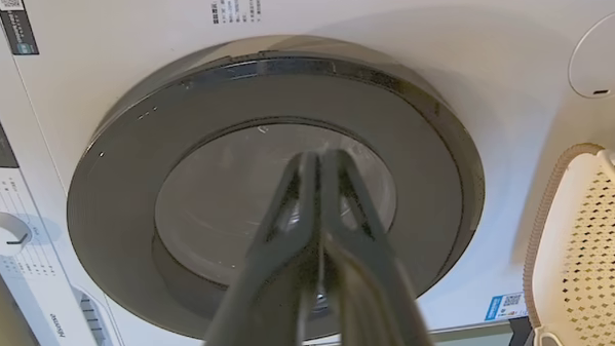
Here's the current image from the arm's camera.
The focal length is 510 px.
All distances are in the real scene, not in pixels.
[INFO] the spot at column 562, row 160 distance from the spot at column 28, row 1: 58.4cm
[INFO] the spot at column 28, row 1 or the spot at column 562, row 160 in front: the spot at column 28, row 1
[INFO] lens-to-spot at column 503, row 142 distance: 61.0cm
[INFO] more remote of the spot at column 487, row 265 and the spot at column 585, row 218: the spot at column 487, row 265
